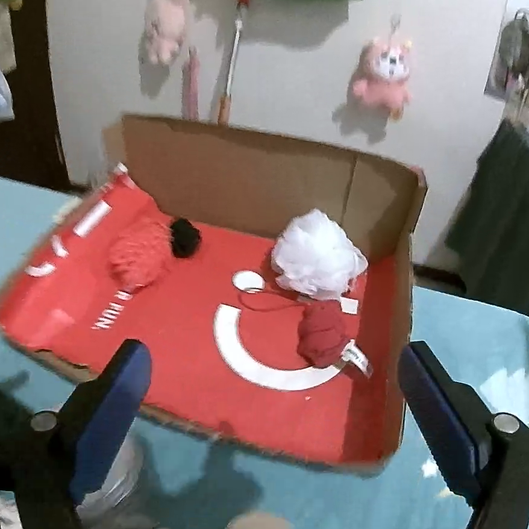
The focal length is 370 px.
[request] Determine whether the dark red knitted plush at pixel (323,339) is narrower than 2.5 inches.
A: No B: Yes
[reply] B
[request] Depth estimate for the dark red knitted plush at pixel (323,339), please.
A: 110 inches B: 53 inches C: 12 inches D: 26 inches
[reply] C
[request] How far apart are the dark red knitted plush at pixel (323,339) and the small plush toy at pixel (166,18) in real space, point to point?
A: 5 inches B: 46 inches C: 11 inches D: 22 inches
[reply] B
